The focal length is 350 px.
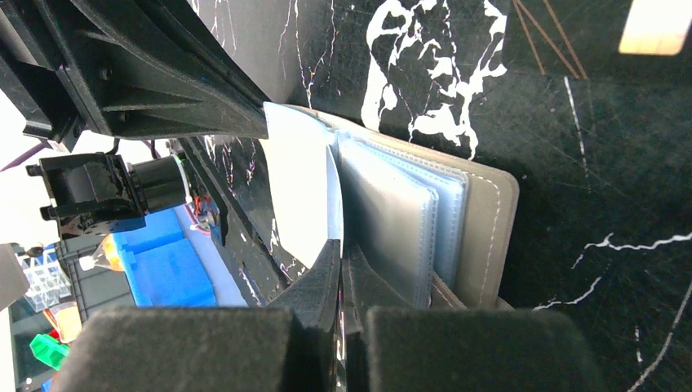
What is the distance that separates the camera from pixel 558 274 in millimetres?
96

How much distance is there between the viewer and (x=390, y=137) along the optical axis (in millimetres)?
129

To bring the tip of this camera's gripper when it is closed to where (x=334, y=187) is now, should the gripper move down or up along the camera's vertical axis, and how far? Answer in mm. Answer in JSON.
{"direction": "up", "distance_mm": 24}

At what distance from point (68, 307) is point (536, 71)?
282.8 cm

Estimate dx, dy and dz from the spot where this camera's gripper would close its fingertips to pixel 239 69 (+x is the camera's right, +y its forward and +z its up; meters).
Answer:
(-0.052, 0.027, 0.084)

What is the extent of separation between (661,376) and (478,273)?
0.154 ft

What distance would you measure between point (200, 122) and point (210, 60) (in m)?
0.04

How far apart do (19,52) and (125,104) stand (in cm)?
3.9

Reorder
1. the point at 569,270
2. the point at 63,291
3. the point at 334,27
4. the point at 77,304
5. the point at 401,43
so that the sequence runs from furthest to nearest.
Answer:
the point at 63,291 > the point at 77,304 > the point at 334,27 > the point at 401,43 > the point at 569,270

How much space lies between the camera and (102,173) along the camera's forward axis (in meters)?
0.36

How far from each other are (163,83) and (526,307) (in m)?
0.17

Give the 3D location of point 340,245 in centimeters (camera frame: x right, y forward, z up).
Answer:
(-0.2, 13.4, -1.7)

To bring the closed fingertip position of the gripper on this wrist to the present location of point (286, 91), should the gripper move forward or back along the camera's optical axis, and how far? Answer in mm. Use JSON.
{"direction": "forward", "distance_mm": 38}

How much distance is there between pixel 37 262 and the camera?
2.43m

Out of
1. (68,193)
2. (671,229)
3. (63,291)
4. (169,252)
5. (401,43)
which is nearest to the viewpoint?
(671,229)

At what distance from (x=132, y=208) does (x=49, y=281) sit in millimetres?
2674

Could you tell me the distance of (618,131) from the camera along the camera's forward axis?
7.5cm

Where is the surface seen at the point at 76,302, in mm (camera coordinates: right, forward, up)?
(-1671, 2163, -636)

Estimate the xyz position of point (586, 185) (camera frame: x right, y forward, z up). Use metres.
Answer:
(0.057, 0.084, 0.003)

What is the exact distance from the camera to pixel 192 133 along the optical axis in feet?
0.62

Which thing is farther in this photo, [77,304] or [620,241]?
[77,304]

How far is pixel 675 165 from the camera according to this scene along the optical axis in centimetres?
6.9

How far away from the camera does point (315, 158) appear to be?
15.7cm

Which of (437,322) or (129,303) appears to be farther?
(129,303)

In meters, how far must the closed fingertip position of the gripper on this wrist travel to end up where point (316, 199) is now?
0.03

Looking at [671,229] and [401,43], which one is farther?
[401,43]

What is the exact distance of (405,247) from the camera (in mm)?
121
